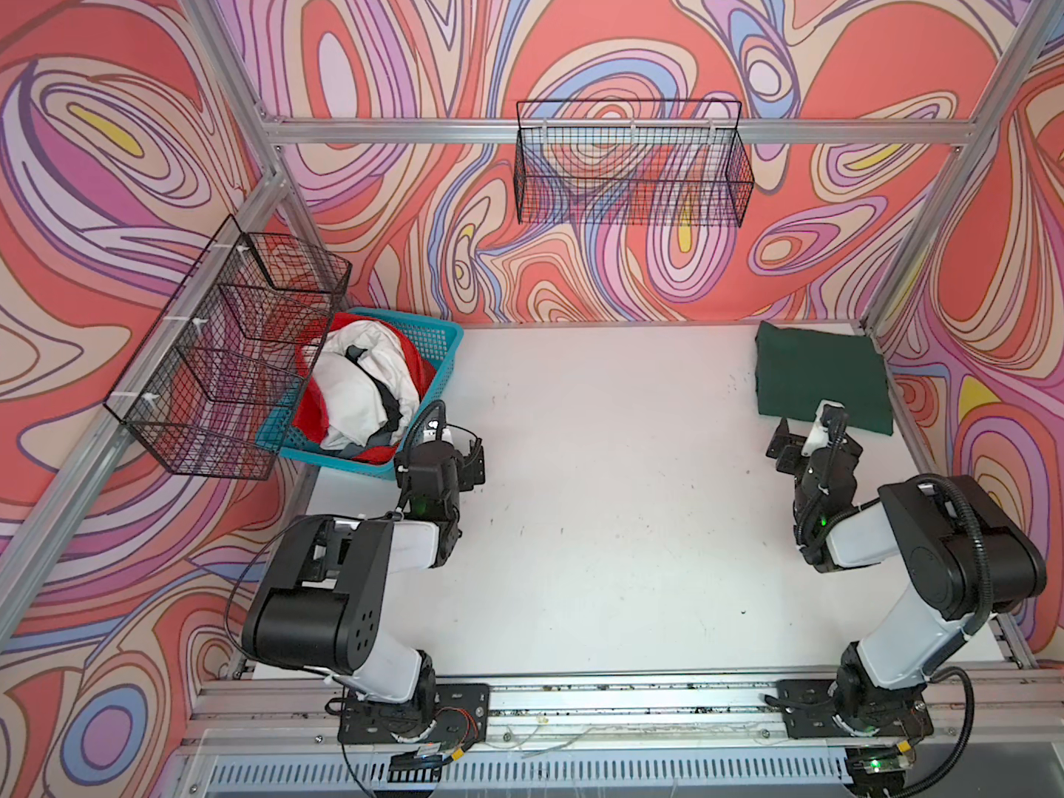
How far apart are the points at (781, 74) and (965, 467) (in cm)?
75.9
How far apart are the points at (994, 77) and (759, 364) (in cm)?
61.0
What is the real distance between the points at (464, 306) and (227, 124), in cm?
53.7
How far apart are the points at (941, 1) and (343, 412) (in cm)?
114.8
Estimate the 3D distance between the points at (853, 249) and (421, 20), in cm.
92.2
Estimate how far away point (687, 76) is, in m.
0.90
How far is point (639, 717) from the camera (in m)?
0.75
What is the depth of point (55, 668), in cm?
55.4
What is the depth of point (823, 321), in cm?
130.8
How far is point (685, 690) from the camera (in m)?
0.78
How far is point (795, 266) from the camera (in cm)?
117.7
